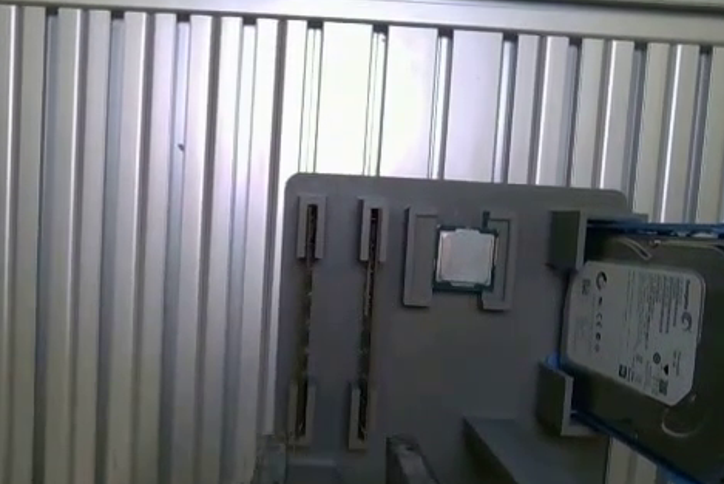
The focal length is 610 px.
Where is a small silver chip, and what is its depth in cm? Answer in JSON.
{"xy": [466, 251], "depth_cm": 35.5}
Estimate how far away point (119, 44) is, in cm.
36.9
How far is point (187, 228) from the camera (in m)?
0.37
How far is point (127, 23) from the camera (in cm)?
36.5
